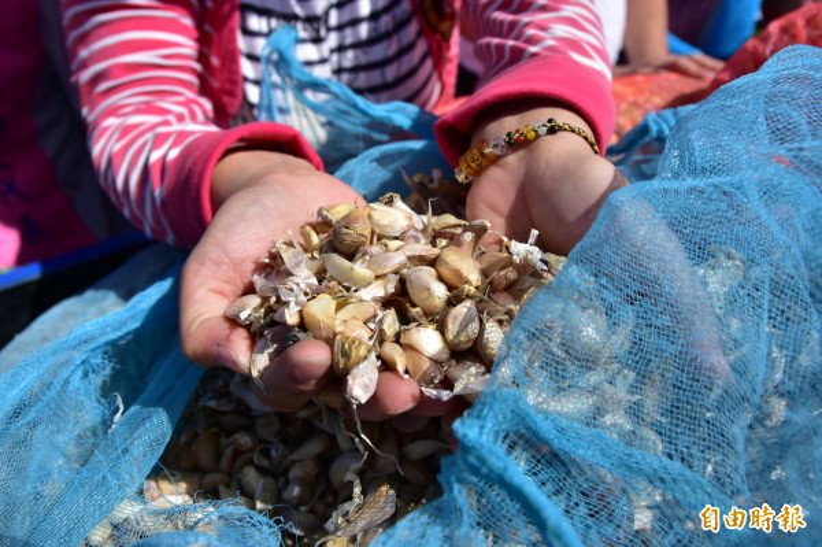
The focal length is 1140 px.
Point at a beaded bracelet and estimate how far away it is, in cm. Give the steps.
Position in the image: (511, 140)
Edge pixels: (454, 170), (584, 129)
Span in pixels = √((584 − 454)² + (170 − 129)²) = 136 px
True span ≈ 6.1 cm
Distance from the camera = focal length × true span ÷ span in pixels = 1140 × 6.1 ÷ 136 = 51.1 cm
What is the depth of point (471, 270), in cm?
44.3
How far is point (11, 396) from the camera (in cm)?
45.6
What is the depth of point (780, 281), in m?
0.390
